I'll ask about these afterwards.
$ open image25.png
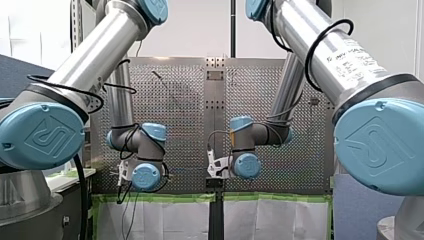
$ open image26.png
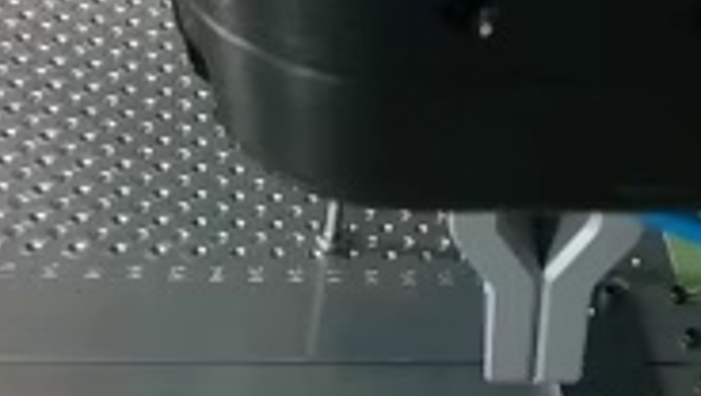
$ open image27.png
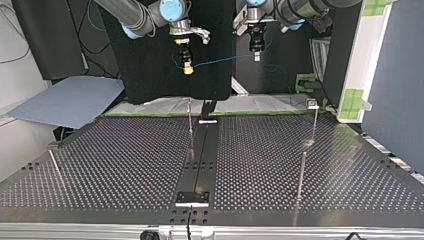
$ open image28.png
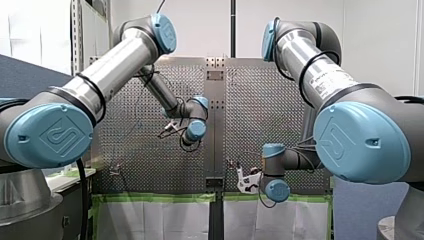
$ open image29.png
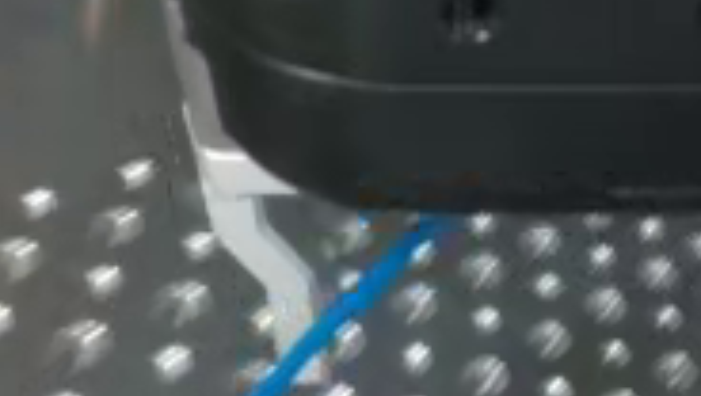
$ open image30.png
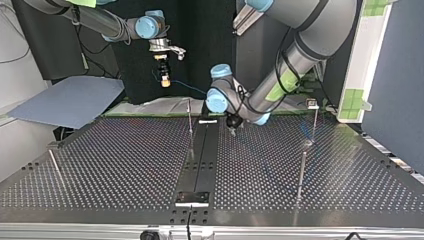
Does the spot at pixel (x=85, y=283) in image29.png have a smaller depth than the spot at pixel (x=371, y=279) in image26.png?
yep
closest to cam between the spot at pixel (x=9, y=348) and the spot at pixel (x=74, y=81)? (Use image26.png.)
spot at pixel (x=9, y=348)
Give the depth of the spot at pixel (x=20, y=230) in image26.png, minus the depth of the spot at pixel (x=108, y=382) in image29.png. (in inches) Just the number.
16.5
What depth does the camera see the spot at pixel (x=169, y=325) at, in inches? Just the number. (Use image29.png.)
7.7
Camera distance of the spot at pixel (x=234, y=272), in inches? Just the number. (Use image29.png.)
8.3
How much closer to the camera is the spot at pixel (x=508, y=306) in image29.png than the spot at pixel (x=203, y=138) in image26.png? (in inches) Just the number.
17.3
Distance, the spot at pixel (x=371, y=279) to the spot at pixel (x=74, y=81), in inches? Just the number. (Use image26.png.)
8.4
